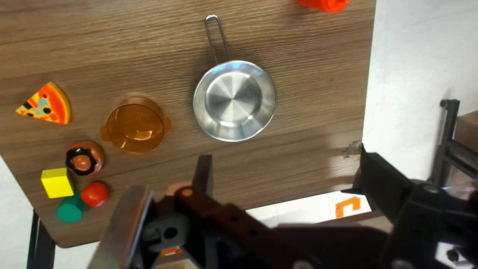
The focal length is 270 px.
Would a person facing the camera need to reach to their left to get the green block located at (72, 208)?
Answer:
no
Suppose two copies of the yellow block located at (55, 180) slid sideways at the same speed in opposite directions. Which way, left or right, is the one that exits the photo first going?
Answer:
left
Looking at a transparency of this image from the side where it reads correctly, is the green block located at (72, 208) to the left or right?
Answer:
left
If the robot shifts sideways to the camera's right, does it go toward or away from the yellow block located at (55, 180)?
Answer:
away from
